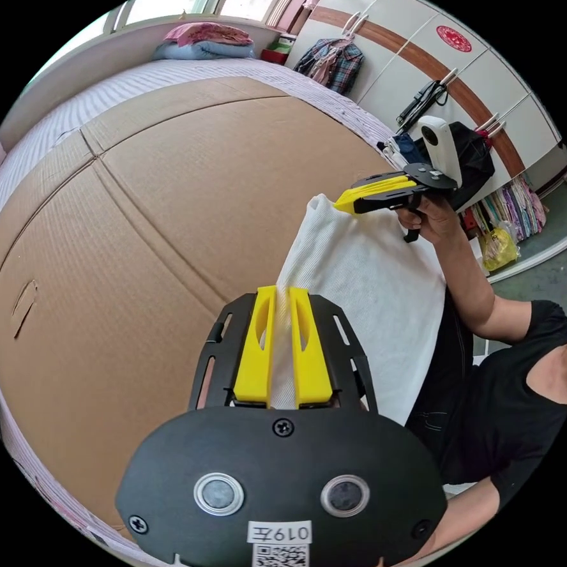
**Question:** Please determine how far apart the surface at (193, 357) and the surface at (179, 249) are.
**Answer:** Looks like 14.4 cm.

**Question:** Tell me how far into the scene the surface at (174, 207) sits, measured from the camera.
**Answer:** Somewhere near 23.4 cm.

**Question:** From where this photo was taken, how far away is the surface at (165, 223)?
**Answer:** Estimated at 22.3 cm.

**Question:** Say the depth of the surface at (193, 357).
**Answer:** The surface at (193, 357) sits about 18.5 cm away.

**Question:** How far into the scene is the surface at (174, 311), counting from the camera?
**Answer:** 19.7 cm.

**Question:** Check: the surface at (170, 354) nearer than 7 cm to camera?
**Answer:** no

